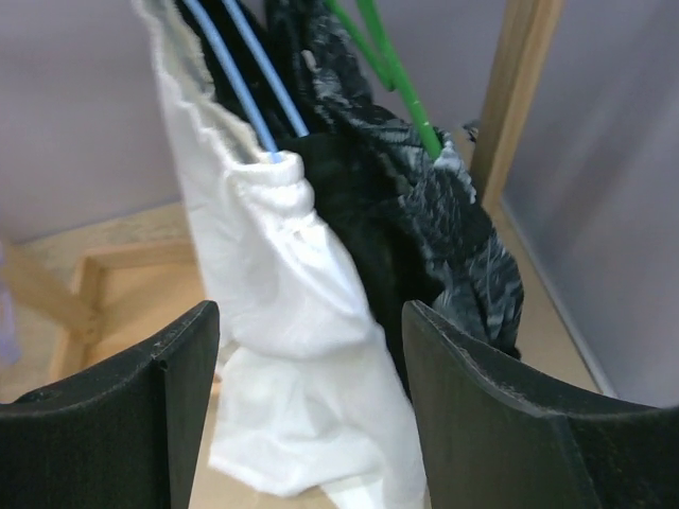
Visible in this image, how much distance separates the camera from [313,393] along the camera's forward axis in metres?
0.50

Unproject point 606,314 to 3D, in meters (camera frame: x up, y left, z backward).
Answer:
(-0.074, -0.330, -0.584)

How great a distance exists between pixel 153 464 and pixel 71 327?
60.8 centimetres

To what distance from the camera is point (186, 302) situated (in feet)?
2.20

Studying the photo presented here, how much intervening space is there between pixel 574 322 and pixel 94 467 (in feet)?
2.26

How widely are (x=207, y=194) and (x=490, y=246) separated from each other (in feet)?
1.27

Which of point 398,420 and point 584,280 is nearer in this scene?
point 398,420

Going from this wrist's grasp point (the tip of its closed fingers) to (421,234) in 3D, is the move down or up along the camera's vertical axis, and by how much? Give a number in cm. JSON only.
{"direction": "up", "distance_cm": 2.9}

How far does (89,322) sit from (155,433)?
0.64 metres

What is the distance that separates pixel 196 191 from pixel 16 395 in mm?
413

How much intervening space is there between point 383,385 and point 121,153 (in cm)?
56.5

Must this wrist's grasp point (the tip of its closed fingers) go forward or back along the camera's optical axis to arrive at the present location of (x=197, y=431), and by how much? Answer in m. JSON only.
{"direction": "back", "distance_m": 0.030}

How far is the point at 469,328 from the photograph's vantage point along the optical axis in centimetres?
24.0

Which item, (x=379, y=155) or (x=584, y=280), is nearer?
(x=379, y=155)

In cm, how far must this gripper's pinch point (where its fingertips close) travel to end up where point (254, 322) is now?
33.3

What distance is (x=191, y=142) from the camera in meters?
0.48

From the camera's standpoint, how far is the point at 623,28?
445 millimetres

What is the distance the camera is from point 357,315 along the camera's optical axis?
0.22m

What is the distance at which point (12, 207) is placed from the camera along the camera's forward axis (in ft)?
2.26

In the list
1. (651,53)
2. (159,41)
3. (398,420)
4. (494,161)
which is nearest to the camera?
(398,420)

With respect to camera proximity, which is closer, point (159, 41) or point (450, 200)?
point (450, 200)

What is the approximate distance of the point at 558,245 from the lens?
65.0 centimetres

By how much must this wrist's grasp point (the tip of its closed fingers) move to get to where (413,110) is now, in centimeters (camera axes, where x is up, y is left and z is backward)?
(8.9, -4.6, -8.3)

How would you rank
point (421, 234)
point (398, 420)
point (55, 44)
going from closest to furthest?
1. point (421, 234)
2. point (398, 420)
3. point (55, 44)

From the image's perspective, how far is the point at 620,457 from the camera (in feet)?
0.16

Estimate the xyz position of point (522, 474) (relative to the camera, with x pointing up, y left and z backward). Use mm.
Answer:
(-31, -25, -65)

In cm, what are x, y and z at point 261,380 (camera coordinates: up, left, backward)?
(-15.0, 9.4, -54.5)
